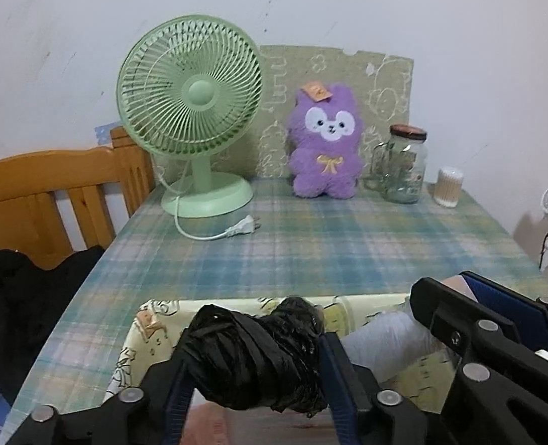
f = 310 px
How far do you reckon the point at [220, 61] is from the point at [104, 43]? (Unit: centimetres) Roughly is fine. 34 cm.
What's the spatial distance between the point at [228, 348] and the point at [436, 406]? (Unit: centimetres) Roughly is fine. 15 cm.
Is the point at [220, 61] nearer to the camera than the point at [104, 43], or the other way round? The point at [220, 61].
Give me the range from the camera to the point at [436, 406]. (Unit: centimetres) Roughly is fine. 15 cm.
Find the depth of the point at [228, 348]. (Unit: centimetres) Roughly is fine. 10 cm.
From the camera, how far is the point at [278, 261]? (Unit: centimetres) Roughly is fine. 40 cm.
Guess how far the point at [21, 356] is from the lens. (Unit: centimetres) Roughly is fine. 47 cm.
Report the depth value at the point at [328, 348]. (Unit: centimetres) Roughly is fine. 10 cm.
